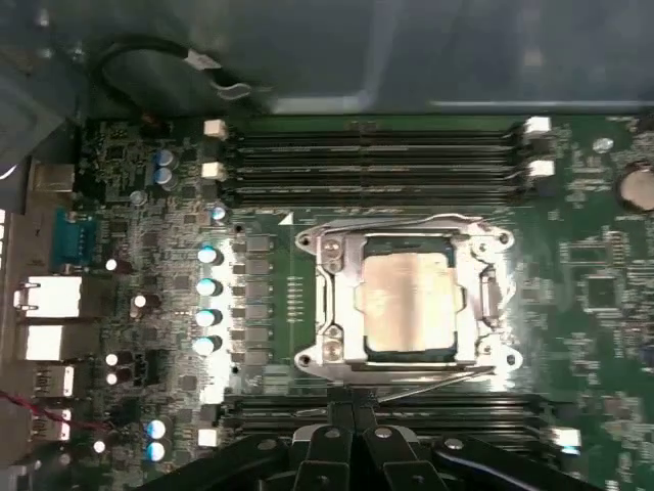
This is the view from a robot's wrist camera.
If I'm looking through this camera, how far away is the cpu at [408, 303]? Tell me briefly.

The depth is 183 mm.

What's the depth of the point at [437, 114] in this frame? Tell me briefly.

Maybe 204 mm.

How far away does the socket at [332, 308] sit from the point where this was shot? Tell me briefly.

Its depth is about 187 mm.

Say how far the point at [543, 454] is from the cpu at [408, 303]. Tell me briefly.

Estimated: 85 mm.

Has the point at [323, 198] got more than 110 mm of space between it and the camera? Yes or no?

yes

